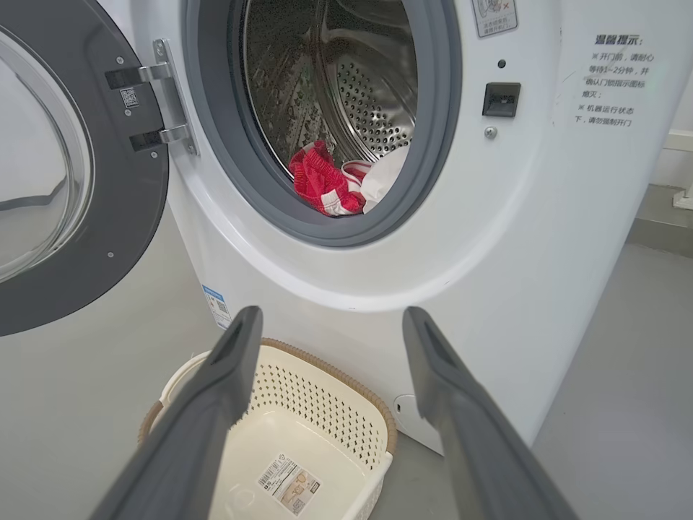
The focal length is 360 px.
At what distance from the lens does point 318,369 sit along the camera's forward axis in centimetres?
50.0

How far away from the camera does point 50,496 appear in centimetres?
47.4

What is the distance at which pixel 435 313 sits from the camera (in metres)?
0.365

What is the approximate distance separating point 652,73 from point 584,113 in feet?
0.114

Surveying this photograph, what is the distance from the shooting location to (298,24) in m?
0.685

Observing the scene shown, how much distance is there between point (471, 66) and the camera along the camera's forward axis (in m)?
0.267

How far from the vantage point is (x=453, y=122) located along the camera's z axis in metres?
0.292

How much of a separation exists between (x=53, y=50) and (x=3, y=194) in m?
0.169

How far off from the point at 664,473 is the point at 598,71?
57.1cm

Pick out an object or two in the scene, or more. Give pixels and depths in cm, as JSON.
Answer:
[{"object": "perforated steel drum", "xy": [364, 102], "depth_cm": 74.3}]

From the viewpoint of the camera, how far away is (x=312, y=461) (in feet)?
1.693

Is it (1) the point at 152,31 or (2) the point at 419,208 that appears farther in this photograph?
(1) the point at 152,31

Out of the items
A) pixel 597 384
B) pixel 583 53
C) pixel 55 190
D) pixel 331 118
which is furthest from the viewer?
pixel 331 118

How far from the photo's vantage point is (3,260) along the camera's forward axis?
390 millimetres

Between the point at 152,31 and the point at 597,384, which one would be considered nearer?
the point at 152,31

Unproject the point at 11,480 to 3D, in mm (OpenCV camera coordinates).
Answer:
(-550, 360, 494)

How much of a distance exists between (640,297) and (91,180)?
1046mm

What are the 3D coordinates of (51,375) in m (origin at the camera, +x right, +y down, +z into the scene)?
(-0.638, 0.249, 0.691)
